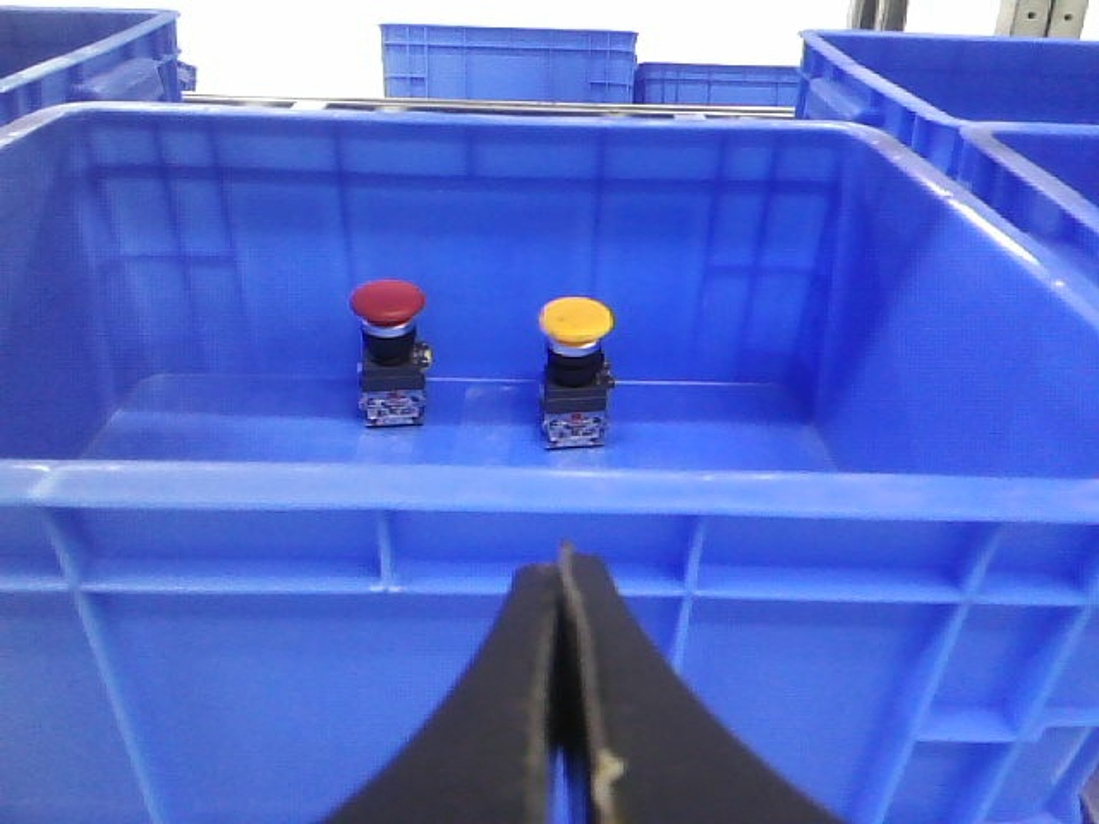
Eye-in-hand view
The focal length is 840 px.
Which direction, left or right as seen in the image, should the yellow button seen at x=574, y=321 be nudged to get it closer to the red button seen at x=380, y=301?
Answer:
Left.
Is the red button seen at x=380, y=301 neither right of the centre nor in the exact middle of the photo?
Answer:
Yes.
